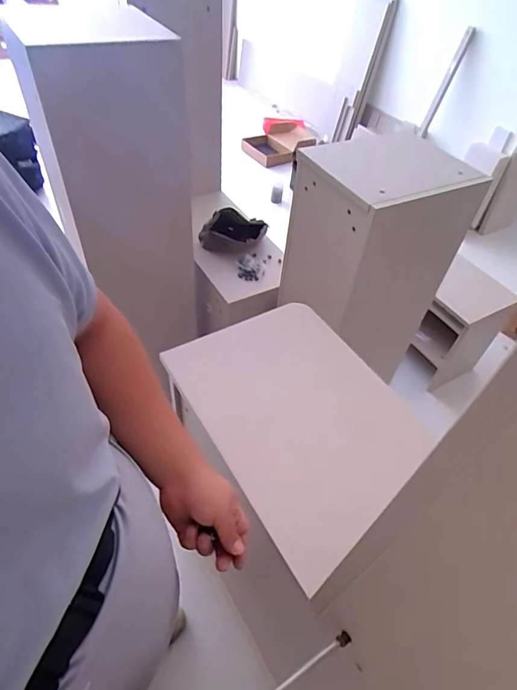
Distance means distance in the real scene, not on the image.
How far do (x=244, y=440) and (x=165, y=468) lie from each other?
0.217m

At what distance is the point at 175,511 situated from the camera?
1.736 ft

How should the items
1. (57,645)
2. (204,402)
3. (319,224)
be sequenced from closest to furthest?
(57,645) → (204,402) → (319,224)

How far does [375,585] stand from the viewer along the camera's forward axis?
1.722ft

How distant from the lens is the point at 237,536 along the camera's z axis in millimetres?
540

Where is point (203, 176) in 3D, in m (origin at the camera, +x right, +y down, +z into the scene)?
(-0.229, -0.708, 1.763)

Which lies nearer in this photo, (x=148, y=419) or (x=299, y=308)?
(x=148, y=419)

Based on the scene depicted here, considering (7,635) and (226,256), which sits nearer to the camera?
(7,635)

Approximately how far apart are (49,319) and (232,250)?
3.975 ft

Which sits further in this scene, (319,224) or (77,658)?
(319,224)

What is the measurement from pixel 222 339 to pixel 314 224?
48.3cm

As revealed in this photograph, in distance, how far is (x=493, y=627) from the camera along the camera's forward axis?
0.462 meters

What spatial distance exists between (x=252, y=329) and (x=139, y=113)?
58.3 centimetres

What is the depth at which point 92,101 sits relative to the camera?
2.896 feet

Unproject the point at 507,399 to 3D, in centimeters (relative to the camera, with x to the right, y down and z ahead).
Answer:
(25.8, 5.7, 43.5)

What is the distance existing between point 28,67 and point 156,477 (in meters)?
0.846

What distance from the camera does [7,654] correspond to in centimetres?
25.1

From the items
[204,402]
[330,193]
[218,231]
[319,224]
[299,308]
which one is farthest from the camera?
[218,231]

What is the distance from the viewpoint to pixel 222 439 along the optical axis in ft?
2.364

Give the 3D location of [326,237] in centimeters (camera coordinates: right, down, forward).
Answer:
(17.4, -27.6, 107.5)

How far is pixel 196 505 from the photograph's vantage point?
1.721 ft

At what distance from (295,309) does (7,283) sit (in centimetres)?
64.4

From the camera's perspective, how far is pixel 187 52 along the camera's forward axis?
1.244 metres
